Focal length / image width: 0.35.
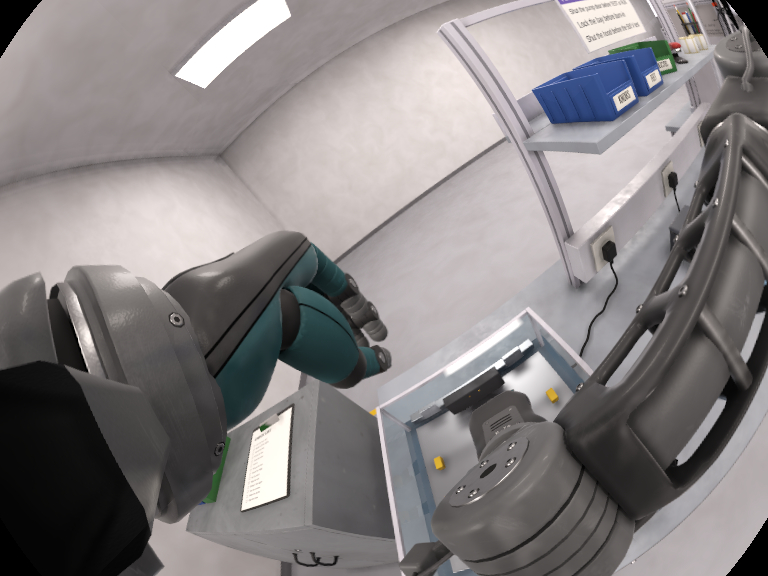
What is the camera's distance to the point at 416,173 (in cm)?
468.1

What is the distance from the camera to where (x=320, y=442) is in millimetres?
577

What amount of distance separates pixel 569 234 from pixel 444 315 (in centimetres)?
159.6

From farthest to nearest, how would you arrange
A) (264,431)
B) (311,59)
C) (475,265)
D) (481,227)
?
(311,59) > (481,227) > (475,265) > (264,431)

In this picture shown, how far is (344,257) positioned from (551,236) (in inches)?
156.70

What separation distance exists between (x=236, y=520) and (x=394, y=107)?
5340 millimetres

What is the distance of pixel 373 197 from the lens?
4.793 m

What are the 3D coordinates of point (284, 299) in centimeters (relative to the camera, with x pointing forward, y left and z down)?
(8.6, 3.3, 0.4)

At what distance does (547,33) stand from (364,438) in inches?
306.14

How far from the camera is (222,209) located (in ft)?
10.457

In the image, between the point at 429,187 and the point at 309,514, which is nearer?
the point at 309,514

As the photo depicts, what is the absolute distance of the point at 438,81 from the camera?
12.839 feet

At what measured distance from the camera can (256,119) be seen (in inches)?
151.17

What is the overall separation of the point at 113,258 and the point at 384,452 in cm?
227.0

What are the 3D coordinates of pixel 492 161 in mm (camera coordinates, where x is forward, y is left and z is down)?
(4044, -1872, -2182)

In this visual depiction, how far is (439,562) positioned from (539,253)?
7.000ft

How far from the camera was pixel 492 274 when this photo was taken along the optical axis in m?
2.040

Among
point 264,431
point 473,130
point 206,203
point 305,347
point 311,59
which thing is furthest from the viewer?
point 473,130

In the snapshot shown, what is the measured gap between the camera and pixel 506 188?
297.4cm

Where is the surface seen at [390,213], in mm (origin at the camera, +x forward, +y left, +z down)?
(4964, -123, -1408)

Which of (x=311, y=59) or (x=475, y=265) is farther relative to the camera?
(x=311, y=59)

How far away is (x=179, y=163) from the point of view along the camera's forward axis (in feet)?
8.812

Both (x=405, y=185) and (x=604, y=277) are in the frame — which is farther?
(x=405, y=185)
